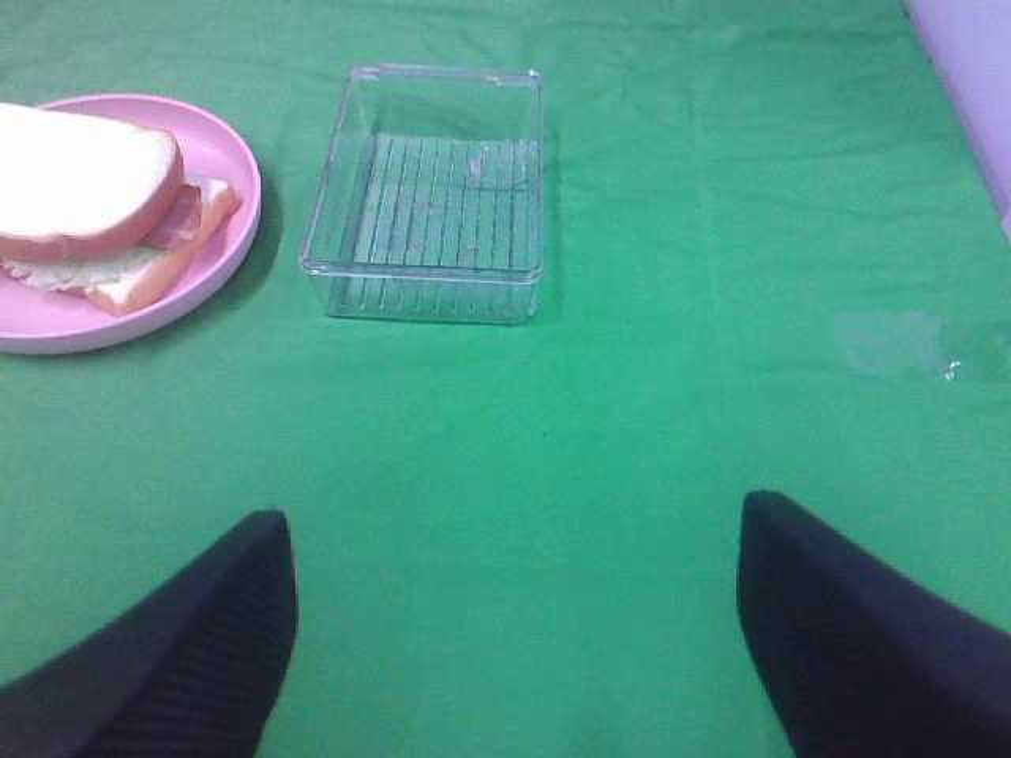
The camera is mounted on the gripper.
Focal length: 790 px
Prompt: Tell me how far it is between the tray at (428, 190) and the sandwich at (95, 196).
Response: 19.8 centimeters

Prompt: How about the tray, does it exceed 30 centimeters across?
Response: No

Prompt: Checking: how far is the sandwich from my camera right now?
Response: 43.9 centimeters

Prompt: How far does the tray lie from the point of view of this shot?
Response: 52.9 centimeters

